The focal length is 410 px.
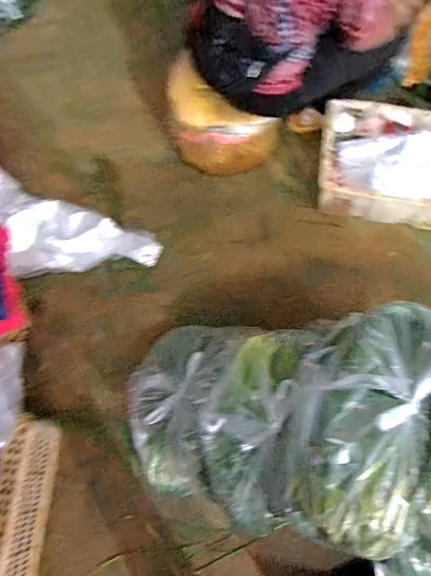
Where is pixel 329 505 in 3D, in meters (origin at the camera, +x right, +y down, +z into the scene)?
(0.188, 0.359, 0.630)

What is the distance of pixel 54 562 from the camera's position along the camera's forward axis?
39.23 inches

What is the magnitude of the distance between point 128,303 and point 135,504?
582 millimetres

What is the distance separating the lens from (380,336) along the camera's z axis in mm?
706

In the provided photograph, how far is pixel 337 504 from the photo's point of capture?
2.049 feet

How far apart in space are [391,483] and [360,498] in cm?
5.4

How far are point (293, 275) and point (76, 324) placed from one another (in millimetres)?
676

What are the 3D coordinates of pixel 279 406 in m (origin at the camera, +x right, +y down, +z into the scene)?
(0.138, 0.256, 0.853)

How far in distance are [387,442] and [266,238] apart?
79.9 cm

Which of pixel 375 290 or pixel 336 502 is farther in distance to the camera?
pixel 375 290

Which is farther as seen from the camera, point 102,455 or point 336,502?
point 102,455

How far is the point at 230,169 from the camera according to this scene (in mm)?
1375

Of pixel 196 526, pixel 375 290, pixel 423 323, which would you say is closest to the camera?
pixel 423 323

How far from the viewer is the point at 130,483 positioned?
3.371 feet

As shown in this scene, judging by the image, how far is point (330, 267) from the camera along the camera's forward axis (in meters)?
1.295

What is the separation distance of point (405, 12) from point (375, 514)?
1301 millimetres

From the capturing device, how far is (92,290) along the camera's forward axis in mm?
1286

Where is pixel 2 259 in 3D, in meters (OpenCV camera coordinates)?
(-0.558, -0.065, 1.123)

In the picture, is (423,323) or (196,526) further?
(196,526)

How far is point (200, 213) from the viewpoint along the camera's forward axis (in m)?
1.431

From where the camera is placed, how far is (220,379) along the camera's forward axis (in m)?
0.923

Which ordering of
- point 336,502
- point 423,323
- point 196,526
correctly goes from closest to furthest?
point 336,502
point 423,323
point 196,526

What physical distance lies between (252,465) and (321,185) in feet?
2.725
